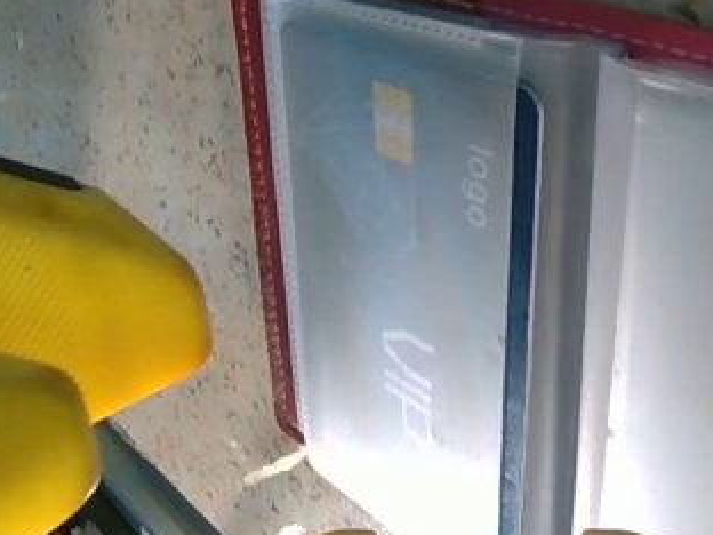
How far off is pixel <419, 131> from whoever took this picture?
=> around 0.119 meters
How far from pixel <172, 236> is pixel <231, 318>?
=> around 0.031 meters
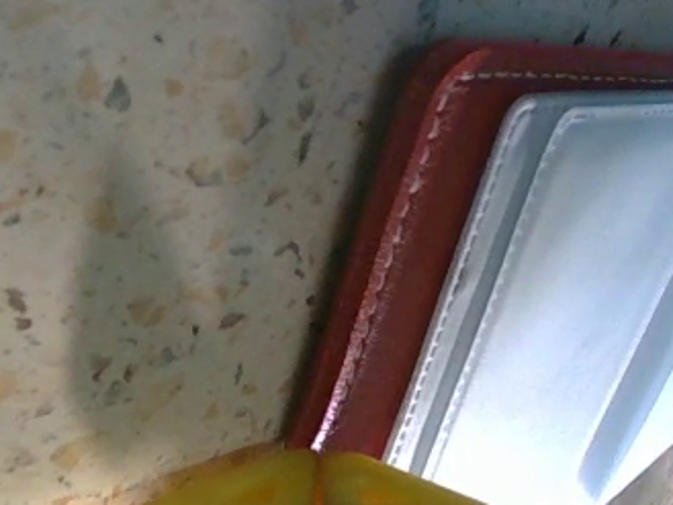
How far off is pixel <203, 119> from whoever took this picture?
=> around 0.063 meters
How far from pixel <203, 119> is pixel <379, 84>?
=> around 0.020 meters
